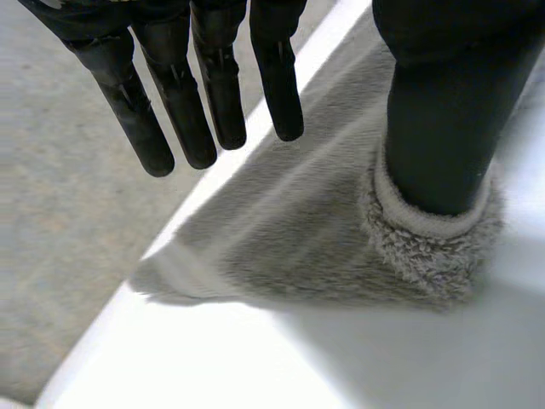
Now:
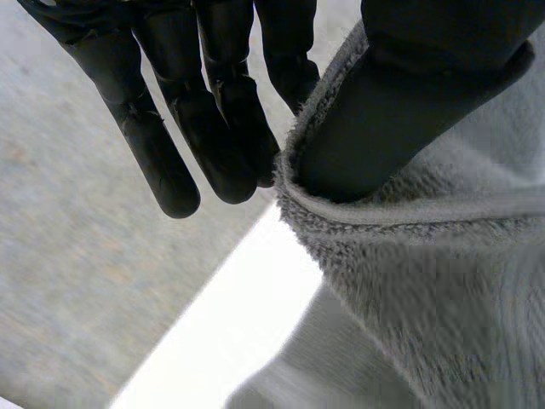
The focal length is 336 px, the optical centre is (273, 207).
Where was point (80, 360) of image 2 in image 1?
[15, 322]
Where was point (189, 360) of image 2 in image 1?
[139, 308]
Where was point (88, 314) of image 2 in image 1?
[21, 269]
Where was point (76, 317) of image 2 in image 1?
[5, 272]
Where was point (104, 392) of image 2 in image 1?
[48, 355]
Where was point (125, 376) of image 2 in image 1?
[73, 336]
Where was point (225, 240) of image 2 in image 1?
[179, 182]
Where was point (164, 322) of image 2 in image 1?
[115, 275]
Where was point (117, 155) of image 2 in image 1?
[40, 81]
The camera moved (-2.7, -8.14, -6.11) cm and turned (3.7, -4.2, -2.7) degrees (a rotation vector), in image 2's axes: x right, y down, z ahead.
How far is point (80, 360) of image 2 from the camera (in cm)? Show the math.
In image 1: (15, 322)
Lens distortion: small
Corrected for the turn = (15, 322) rotated by (-3.7, 4.2, 2.7) degrees = (42, 329)
Disparity in x = 42 - 80 = -38 px
Pixels from centre = 42 - 273 = -231 px
Depth = (focal length · move right - pixels from centre · move ahead) / disparity = (336 · (-2.7) - (-231) · (-6.11)) / (-38) = (-907.2 - 1411.41) / (-38) = -2318.61 / (-38) = 61.0 cm
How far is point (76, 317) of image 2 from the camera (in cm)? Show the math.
In image 1: (5, 272)
Lens distortion: small
Corrected for the turn = (5, 272) rotated by (-3.7, 4.2, 2.7) degrees = (37, 279)
Disparity in x = 37 - 76 = -39 px
Pixels from centre = 37 - 273 = -236 px
Depth = (focal length · move right - pixels from centre · move ahead) / disparity = (336 · (-2.7) - (-236) · (-6.11)) / (-39) = (-907.2 - 1441.96) / (-39) = -2349.16 / (-39) = 60.2 cm
